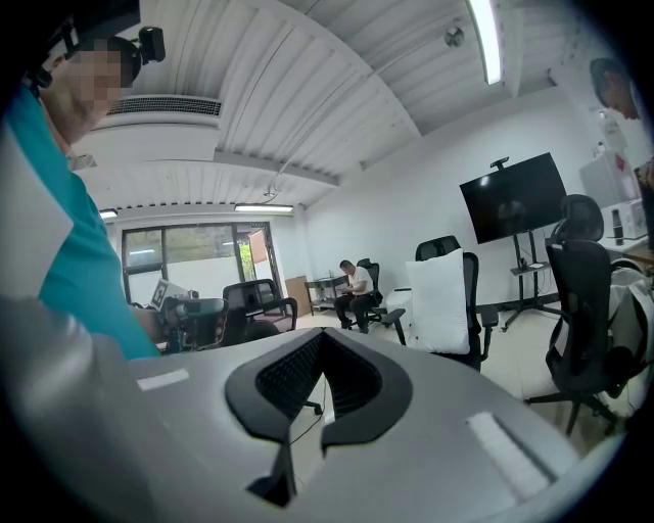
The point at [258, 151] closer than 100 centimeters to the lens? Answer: no
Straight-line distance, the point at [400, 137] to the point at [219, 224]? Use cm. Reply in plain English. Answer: Straight-line distance, the point at [400, 137] to the point at [219, 224]: 408.6 centimeters.
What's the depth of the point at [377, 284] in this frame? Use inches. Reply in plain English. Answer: The range from the camera to the point at [377, 284] is 92.2 inches.
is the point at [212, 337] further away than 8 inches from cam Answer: yes
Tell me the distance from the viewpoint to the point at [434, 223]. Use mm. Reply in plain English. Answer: From the viewpoint of this photo, the point at [434, 223] is 1926 millimeters away.
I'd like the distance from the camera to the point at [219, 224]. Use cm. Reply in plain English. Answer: From where the picture was taken, the point at [219, 224] is about 318.9 centimeters away.
